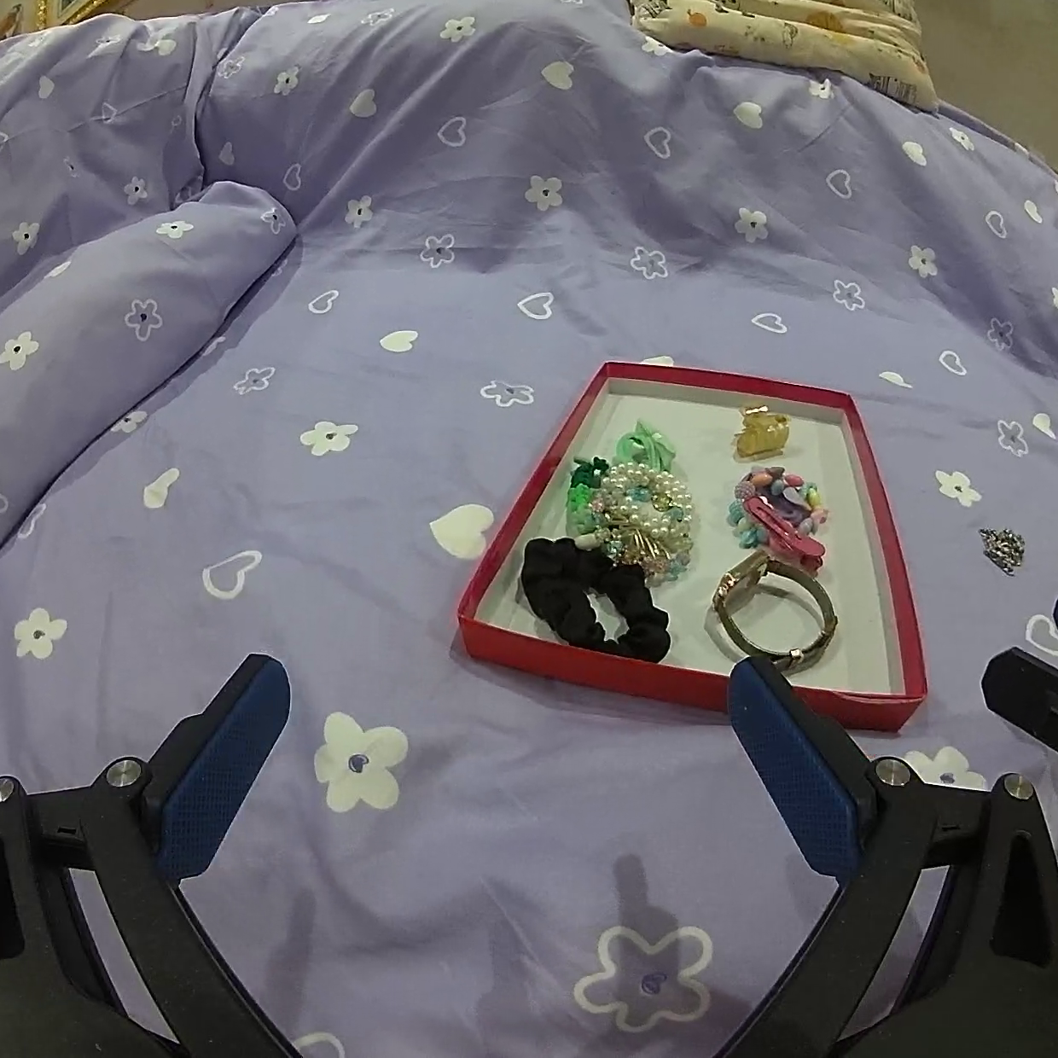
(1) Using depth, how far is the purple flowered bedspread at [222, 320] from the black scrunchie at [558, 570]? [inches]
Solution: Approx. 20.7 inches
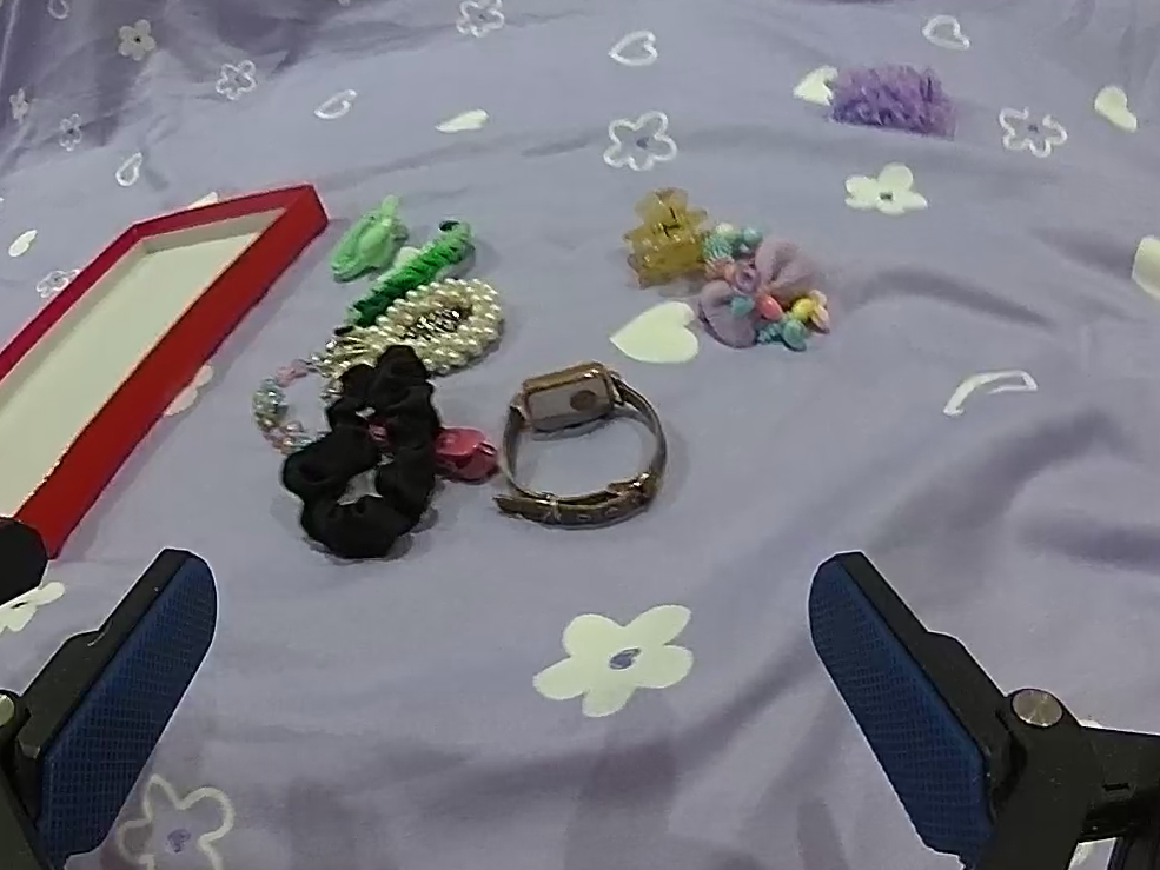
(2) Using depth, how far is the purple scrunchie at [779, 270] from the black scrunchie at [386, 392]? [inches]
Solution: Approx. 6.4 inches
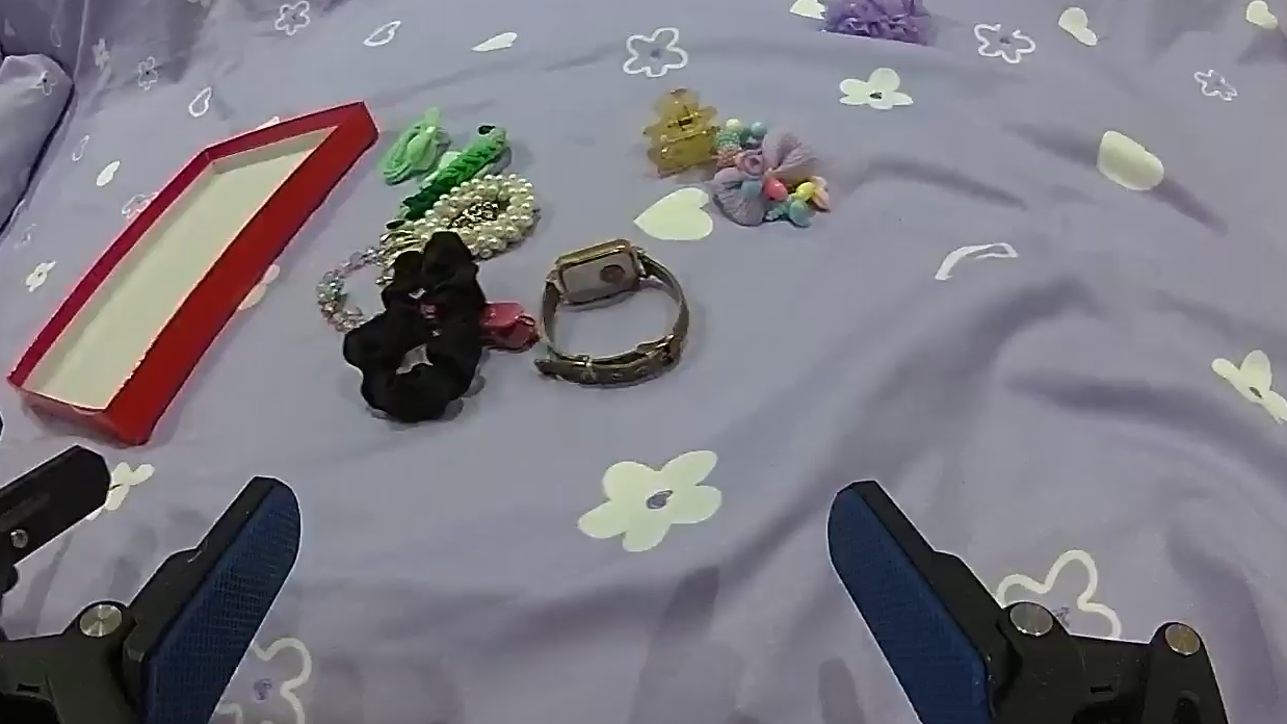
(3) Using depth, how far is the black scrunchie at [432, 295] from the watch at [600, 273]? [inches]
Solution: Approx. 2.7 inches
